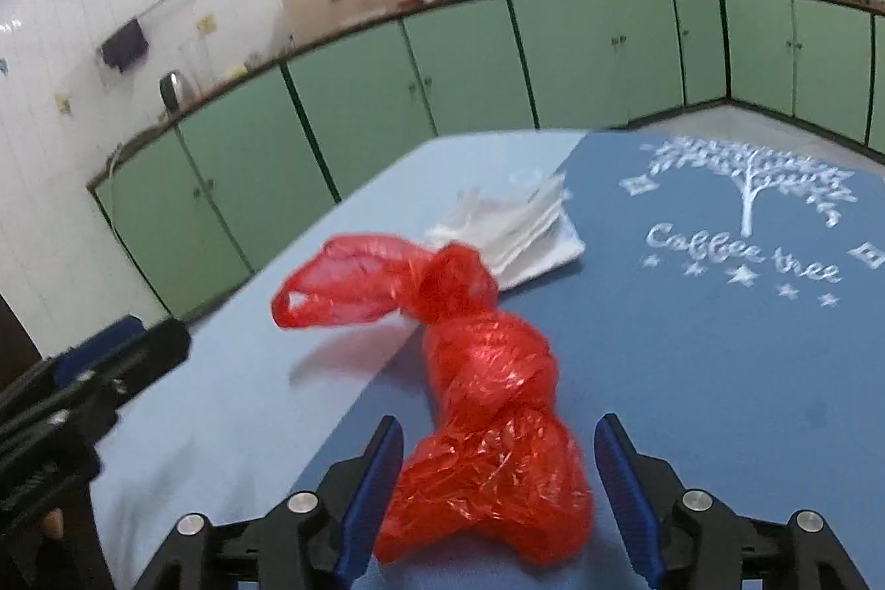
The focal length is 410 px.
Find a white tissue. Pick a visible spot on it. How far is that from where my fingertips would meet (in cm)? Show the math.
Where the fingertips would meet: pixel (502, 429), depth ≈ 12.9 cm
White tissue: pixel (522, 241), depth ≈ 22.9 cm
Ahead = object depth - fingertip depth = 22.9 - 12.9 = 10.0 cm
Right of the fingertips ≈ 1.2 cm
Down from the fingertips ≈ -8.0 cm
Total distance = √(ahead² + right² + down²) = √(10.0² + 1.2² + (-8.0)²) = 12.9 cm
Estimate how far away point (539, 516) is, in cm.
11.1
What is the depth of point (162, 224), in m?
1.119
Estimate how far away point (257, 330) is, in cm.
27.9
